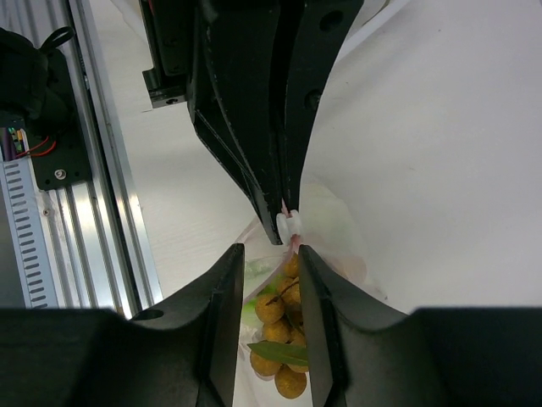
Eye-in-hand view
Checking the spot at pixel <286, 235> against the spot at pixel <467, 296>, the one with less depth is the spot at pixel <286, 235>.
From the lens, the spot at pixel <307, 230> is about 46.8 cm away.
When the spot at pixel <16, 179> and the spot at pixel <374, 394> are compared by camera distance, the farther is the spot at pixel <16, 179>.
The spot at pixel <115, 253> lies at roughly 44.9 cm from the camera.
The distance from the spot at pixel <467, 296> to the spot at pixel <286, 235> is 42.8 cm.
